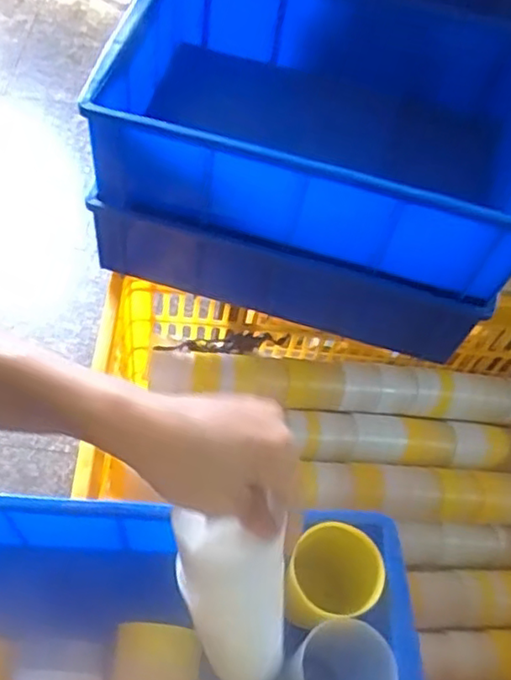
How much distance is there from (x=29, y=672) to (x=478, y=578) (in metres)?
0.52

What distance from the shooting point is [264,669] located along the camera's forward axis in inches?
14.90

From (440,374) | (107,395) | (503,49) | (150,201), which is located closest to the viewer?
(107,395)

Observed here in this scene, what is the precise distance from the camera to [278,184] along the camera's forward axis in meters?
0.54

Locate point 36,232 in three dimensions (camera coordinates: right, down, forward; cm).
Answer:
(-69.2, -32.7, 194.6)

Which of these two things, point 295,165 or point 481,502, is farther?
point 481,502

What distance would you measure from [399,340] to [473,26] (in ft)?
1.03

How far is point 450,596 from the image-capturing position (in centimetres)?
70.8

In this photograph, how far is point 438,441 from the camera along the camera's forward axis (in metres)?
0.79

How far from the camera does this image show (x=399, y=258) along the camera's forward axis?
22.60 inches

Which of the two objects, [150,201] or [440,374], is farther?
[440,374]

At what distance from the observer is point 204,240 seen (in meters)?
0.60

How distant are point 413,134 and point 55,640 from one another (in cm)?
69.2

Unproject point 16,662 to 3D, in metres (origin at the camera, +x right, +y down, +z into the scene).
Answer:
(-0.167, 0.226, 0.406)

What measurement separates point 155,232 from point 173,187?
0.159 ft

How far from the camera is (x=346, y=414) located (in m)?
0.77

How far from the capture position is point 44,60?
210.5cm

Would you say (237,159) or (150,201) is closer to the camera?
(237,159)

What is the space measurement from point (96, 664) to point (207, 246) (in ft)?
1.23

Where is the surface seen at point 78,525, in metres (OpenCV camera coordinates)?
(-0.134, 0.141, 0.452)

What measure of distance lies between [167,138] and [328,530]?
338mm

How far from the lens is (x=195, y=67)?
0.77m

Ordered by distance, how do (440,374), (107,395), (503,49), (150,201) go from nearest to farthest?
(107,395), (150,201), (503,49), (440,374)
